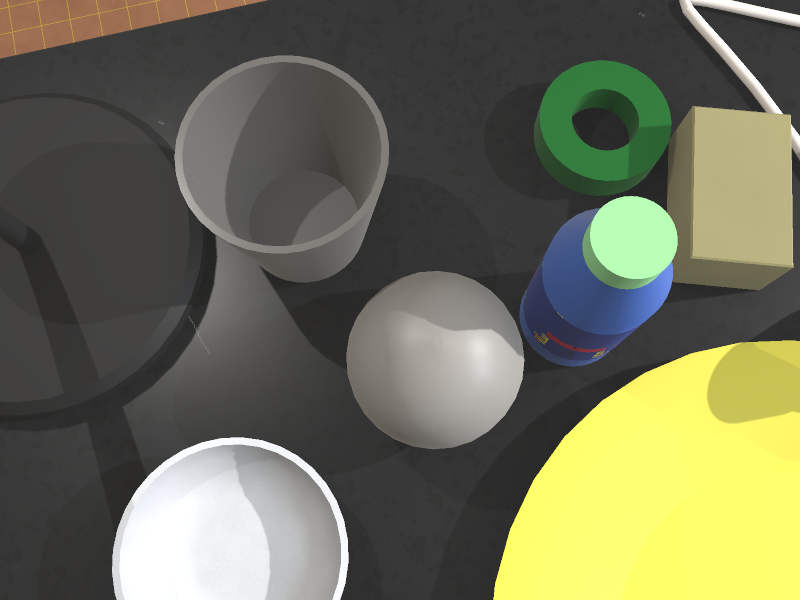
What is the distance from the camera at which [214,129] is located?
36.2 centimetres

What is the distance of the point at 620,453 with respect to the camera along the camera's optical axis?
1.248ft

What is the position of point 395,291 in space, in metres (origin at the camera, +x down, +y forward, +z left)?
(-0.003, 0.350, 0.002)

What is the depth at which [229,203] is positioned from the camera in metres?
0.391

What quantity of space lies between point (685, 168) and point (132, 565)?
0.298 m

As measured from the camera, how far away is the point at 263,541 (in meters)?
0.381

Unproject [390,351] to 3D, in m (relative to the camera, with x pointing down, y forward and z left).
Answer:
(0.020, 0.335, 0.004)

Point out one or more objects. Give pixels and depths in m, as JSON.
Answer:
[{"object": "box", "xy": [731, 197], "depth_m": 0.384}]

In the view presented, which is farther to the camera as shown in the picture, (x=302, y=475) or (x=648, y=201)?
(x=302, y=475)

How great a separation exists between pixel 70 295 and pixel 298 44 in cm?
17.0

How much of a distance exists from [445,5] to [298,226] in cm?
14.2

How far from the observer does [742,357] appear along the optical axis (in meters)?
0.387

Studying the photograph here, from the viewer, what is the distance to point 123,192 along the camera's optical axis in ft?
1.335

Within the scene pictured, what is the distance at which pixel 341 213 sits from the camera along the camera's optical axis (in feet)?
1.375

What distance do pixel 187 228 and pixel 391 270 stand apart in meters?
0.097

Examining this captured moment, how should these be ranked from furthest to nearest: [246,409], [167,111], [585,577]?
[167,111]
[246,409]
[585,577]

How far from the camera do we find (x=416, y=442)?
0.351 metres

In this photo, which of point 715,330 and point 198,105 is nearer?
point 198,105
